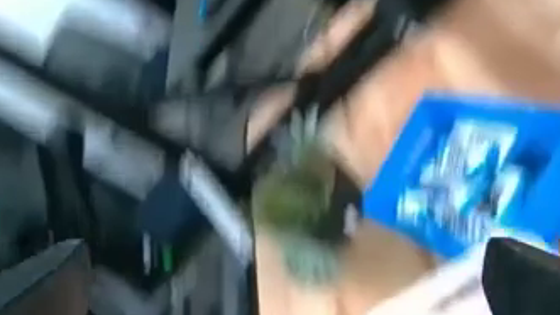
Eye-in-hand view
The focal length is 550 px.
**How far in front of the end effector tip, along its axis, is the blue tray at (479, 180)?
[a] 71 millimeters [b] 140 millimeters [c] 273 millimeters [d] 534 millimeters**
c

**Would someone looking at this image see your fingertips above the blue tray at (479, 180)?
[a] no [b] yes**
a

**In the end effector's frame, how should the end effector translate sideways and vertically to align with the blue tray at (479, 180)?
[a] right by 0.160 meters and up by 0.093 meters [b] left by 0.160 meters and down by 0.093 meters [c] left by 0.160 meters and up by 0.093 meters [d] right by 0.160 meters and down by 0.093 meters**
d

